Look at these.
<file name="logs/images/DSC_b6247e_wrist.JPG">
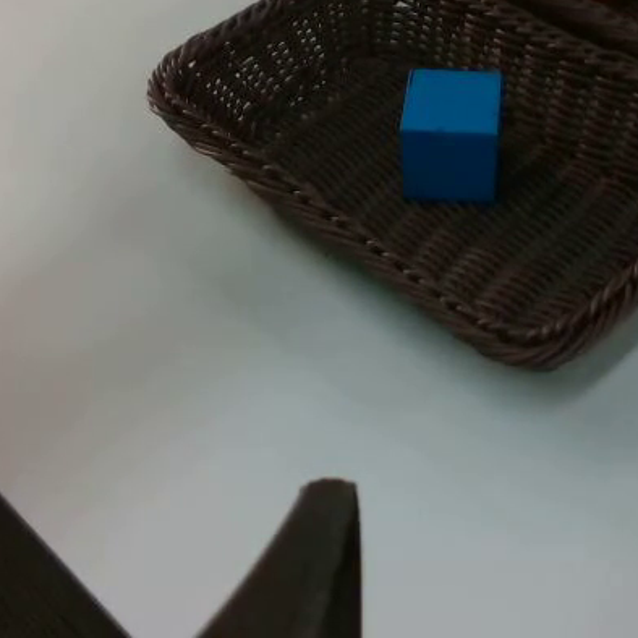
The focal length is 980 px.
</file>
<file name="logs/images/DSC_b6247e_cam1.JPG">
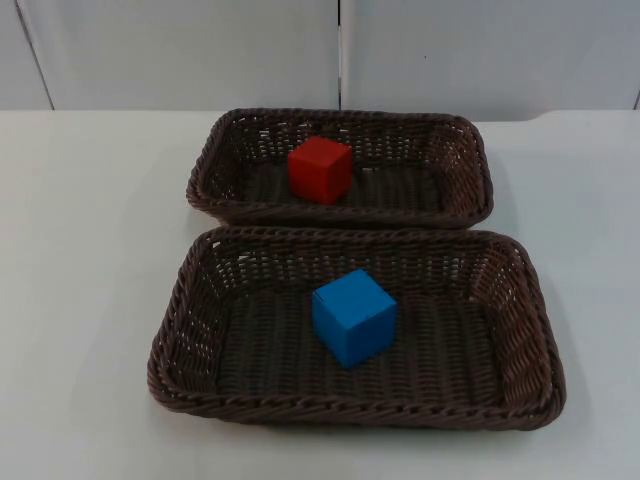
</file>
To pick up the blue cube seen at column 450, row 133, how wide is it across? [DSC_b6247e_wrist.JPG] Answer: 4.9 centimetres
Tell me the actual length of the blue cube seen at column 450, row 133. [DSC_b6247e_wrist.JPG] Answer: 7.0 centimetres
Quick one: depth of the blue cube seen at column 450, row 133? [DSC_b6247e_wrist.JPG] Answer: 49.9 centimetres
